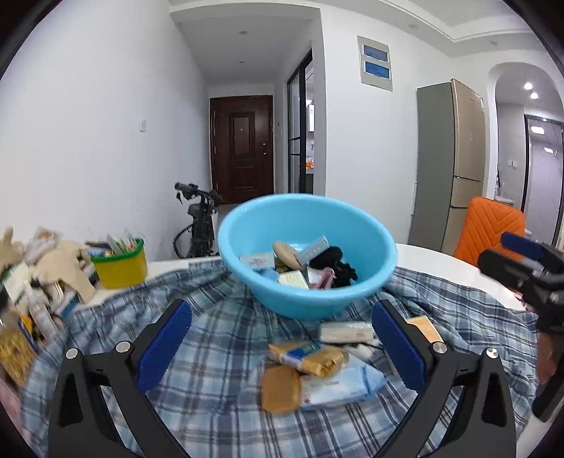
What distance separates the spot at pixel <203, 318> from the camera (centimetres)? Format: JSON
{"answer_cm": 30.7}

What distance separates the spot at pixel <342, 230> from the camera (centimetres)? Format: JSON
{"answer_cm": 46.7}

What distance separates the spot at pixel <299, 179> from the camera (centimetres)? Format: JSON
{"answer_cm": 270.9}

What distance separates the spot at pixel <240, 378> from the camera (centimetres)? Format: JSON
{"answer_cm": 23.7}

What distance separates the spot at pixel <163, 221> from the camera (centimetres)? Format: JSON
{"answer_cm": 147.6}

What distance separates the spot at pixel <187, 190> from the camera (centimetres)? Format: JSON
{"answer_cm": 92.3}

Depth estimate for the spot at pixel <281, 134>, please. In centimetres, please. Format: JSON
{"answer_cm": 328.6}

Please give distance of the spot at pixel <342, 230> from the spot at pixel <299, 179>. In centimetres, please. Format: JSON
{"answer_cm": 236.3}

